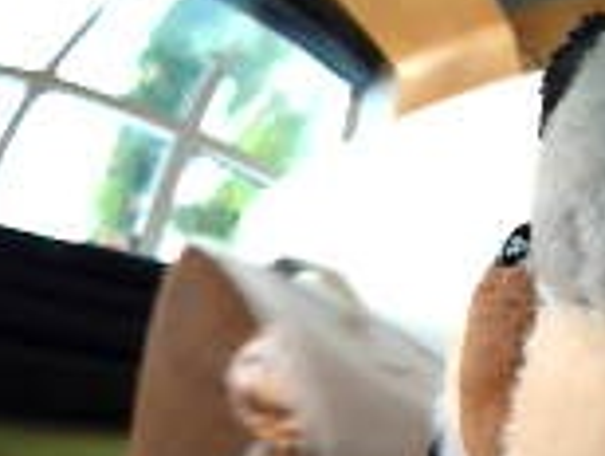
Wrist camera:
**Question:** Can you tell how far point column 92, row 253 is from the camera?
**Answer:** 0.504 m

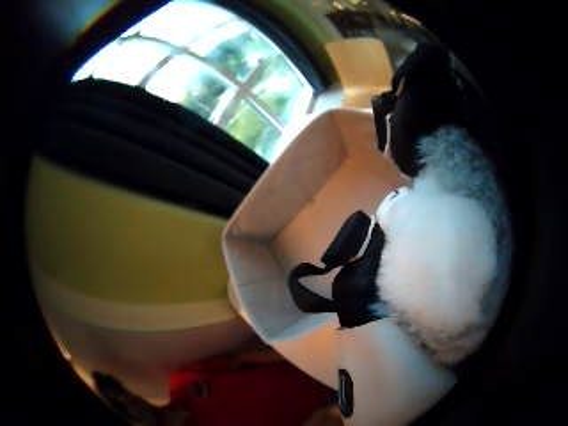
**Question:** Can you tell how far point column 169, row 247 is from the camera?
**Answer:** 0.383 m

